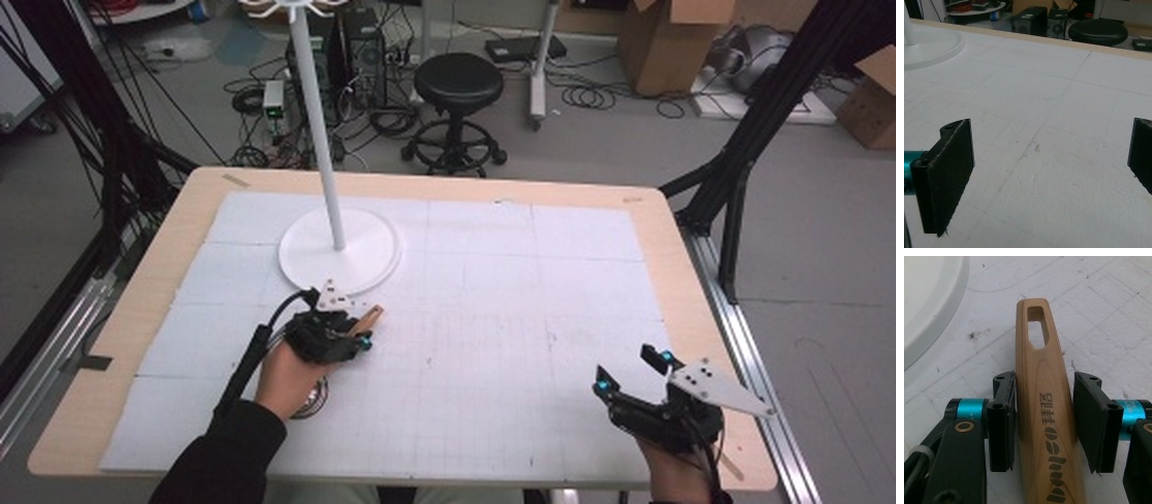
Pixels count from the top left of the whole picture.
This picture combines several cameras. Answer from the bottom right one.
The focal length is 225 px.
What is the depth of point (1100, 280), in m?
0.149
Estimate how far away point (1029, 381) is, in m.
0.082
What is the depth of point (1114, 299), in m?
0.142
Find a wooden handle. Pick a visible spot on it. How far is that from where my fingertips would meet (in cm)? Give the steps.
Where the fingertips would meet: at (1042, 394), depth ≈ 11.4 cm
Wooden handle: at (1045, 411), depth ≈ 7.7 cm
Forward = object depth − fingertip depth = 7.7 − 11.4 = -3.7 cm
Right of the fingertips ≈ -0.2 cm
Down from the fingertips ≈ 0.3 cm
Distance = √(forward² + right² + down²) = √((-3.7)² + (-0.2)² + 0.3²) = 3.7 cm
